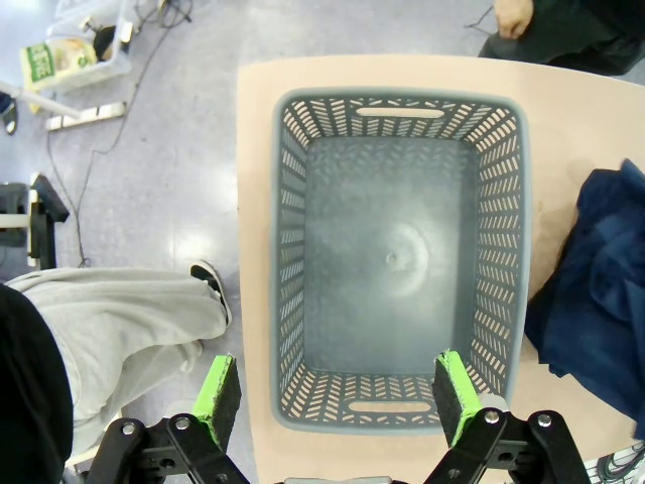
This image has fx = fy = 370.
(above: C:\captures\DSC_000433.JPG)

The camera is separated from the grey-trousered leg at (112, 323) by 58 centimetres.
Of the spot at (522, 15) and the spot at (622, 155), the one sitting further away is the spot at (522, 15).
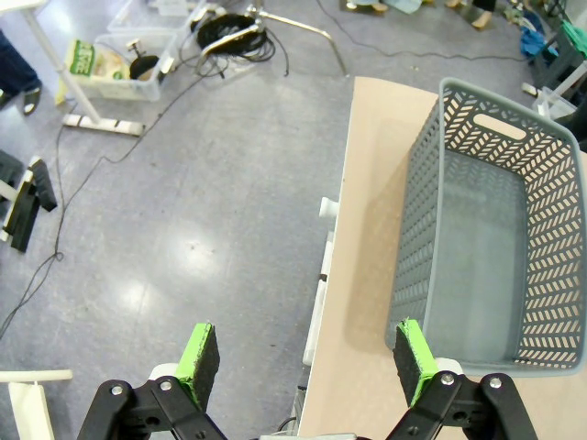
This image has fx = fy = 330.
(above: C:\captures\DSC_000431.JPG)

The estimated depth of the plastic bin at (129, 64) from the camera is 149 centimetres.
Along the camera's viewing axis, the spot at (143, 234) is 123 centimetres out.
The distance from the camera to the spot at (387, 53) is 162 centimetres.
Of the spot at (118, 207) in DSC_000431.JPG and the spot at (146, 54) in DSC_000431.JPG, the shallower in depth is the spot at (118, 207) in DSC_000431.JPG.
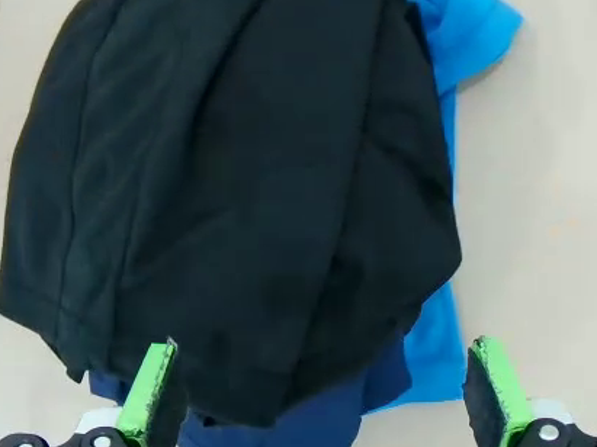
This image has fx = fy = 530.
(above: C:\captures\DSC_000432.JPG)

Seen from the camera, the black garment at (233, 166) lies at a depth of 21 centimetres.
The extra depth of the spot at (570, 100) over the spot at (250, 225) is 10 centimetres.
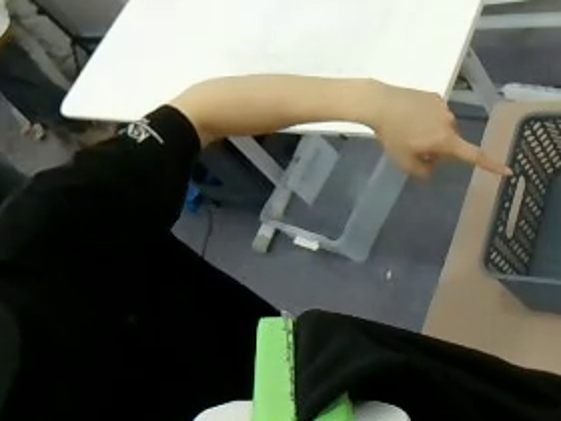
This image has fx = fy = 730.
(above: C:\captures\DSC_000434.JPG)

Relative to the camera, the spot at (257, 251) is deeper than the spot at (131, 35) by 59 centimetres.
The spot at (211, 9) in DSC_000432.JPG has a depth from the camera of 21 centimetres.
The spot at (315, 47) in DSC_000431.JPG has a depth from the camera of 159 centimetres.
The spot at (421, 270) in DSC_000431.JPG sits 29 centimetres from the camera.
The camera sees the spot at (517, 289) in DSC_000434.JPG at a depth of 81 centimetres.
